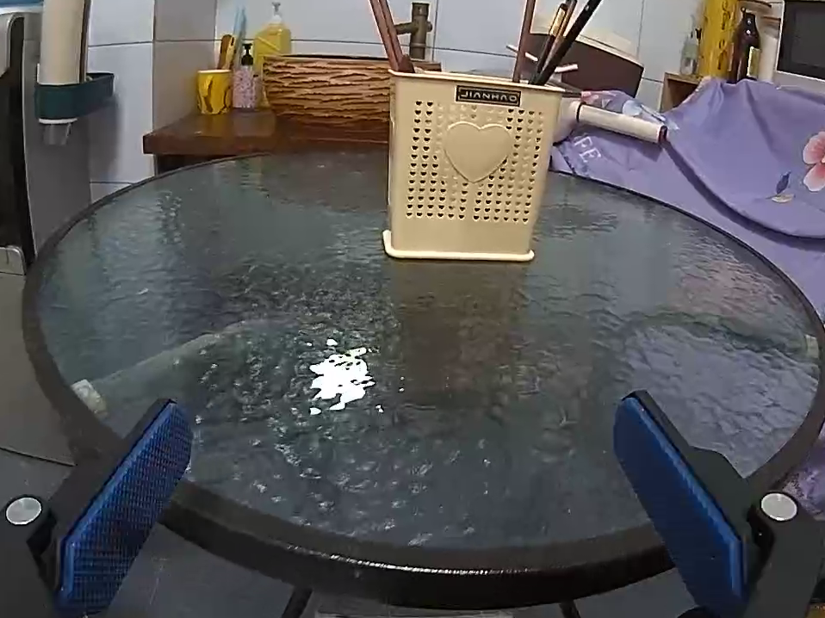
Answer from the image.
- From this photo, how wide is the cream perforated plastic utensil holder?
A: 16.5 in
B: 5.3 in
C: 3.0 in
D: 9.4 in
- B
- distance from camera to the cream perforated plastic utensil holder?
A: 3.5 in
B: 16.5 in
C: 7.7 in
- B
